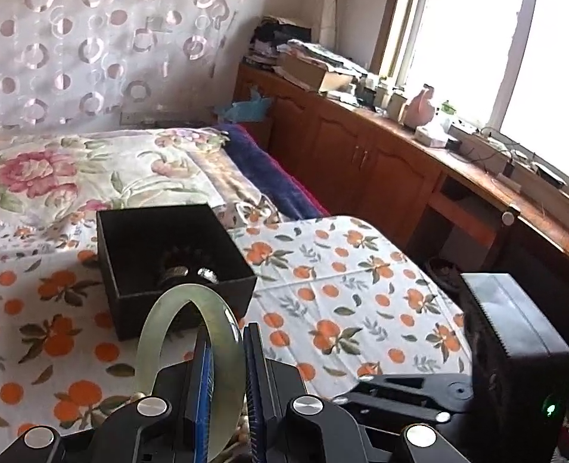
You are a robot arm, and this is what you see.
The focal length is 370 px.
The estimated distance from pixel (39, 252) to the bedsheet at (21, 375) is 52.1 cm.
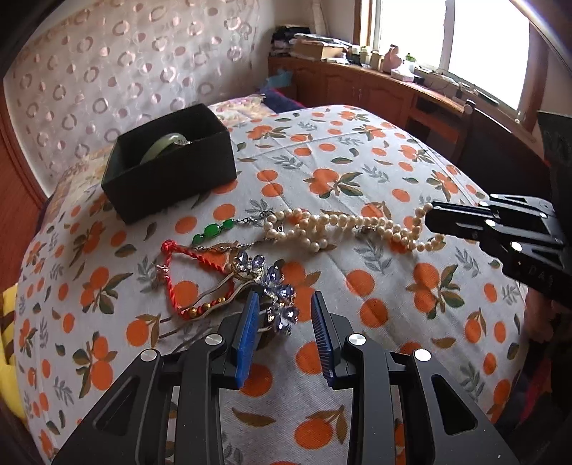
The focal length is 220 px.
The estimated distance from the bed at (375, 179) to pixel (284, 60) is 200.8 cm.
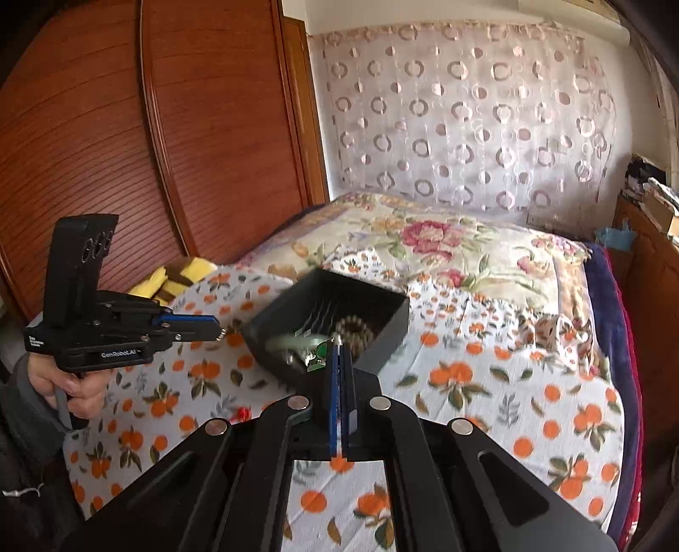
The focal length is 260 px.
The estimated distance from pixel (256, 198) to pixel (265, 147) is 24.6 cm.
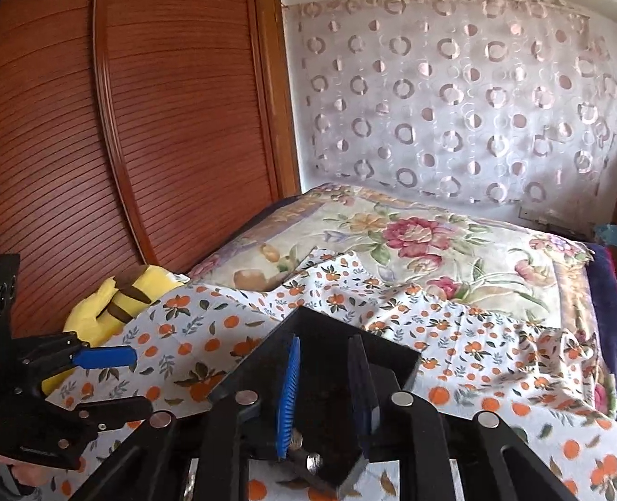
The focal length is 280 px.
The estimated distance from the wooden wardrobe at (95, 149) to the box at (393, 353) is 92.4 cm.
